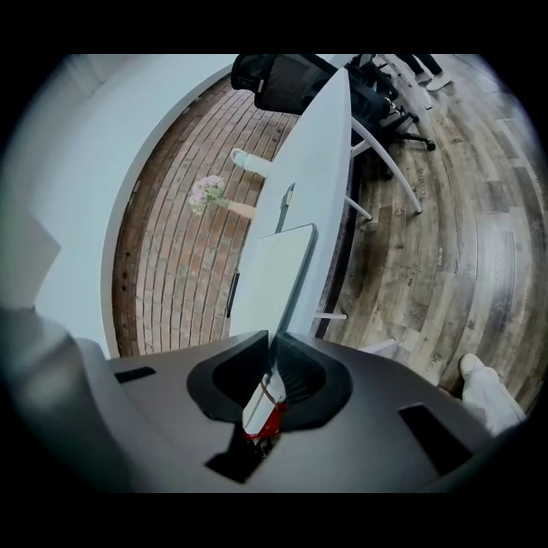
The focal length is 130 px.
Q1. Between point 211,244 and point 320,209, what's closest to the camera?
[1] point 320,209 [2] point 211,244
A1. 1

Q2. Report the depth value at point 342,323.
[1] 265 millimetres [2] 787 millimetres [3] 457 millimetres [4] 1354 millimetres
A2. 2

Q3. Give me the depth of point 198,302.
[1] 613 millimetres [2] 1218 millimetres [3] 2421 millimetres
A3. 1

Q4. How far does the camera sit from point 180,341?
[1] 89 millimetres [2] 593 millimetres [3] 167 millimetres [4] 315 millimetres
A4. 2

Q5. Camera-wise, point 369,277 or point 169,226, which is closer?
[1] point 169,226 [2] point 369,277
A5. 1

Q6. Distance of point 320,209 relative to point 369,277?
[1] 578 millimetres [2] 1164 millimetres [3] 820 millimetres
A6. 3

